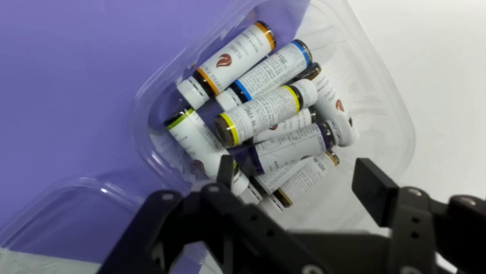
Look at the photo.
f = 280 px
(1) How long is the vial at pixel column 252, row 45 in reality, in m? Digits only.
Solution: 0.078
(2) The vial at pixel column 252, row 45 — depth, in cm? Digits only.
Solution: 19.7
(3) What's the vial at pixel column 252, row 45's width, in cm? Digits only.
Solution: 2.3
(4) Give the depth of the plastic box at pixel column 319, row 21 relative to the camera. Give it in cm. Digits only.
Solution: 23.1
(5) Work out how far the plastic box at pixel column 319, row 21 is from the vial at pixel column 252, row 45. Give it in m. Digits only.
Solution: 0.073
